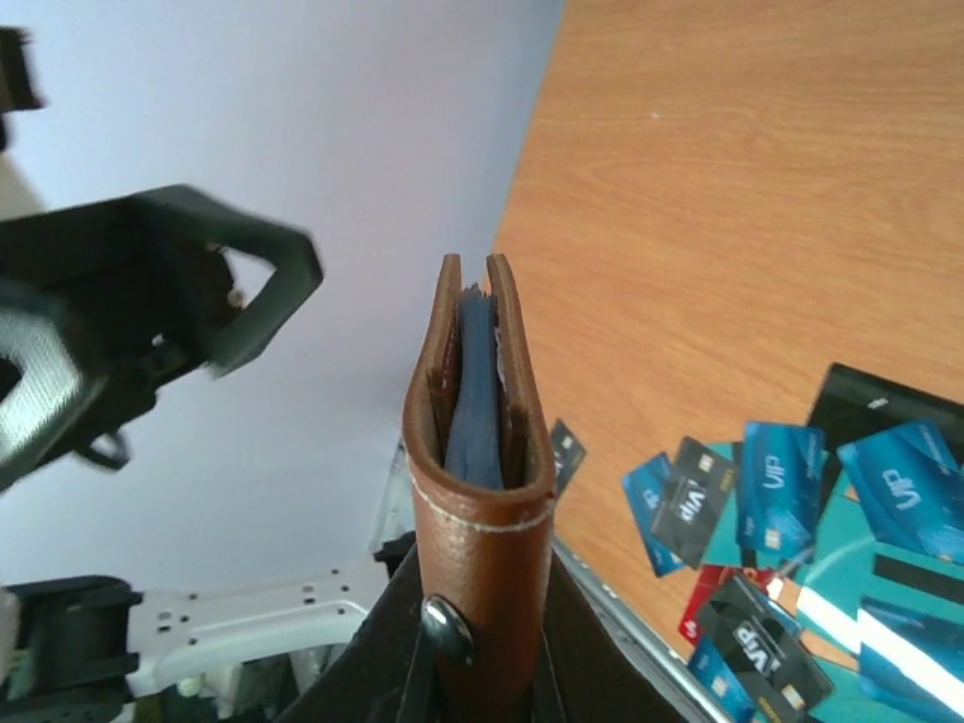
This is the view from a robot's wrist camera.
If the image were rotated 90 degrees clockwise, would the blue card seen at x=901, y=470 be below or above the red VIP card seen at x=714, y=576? Below
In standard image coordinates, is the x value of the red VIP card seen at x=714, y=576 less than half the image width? No
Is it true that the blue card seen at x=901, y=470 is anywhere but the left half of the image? Yes
